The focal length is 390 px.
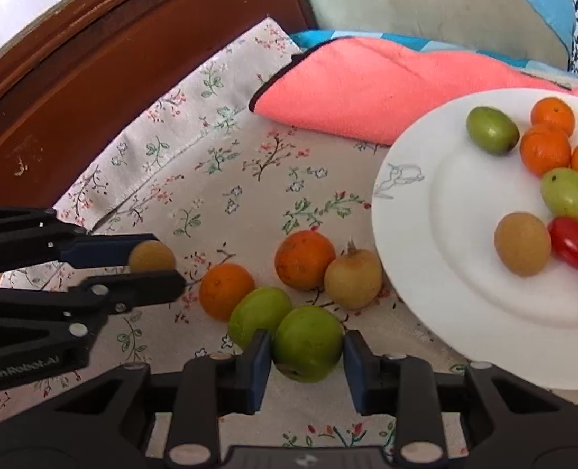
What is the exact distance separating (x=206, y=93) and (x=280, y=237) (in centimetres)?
20.6

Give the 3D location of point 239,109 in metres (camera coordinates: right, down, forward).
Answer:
(-0.049, -0.124, 0.373)

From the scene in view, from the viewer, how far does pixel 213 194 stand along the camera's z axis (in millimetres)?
292

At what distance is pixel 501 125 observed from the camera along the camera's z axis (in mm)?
201

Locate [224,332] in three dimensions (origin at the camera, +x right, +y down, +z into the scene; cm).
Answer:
(-3.6, 5.4, 21.3)

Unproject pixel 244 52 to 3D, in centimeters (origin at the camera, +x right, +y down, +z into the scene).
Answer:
(-4.9, -19.5, 38.8)

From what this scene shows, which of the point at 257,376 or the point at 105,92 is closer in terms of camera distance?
the point at 257,376

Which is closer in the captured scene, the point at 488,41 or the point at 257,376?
the point at 257,376

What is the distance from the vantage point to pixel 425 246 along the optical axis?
0.190m

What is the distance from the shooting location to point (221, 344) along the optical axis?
0.683 ft

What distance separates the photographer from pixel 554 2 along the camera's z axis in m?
0.239

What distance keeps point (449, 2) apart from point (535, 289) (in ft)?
1.000

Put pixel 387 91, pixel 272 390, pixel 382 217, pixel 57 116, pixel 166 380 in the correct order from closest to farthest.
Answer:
pixel 166 380 → pixel 272 390 → pixel 382 217 → pixel 387 91 → pixel 57 116

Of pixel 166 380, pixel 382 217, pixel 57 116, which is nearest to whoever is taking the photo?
pixel 166 380

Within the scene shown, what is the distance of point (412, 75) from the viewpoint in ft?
0.881

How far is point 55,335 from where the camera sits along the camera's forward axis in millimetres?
127

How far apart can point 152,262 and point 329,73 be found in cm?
20.4

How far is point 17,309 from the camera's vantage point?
0.432 feet

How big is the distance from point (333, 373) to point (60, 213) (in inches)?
11.30

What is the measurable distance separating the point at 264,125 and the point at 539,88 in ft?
0.748

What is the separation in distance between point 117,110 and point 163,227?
0.150 metres

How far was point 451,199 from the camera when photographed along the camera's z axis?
208mm

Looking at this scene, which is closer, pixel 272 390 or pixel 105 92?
pixel 272 390
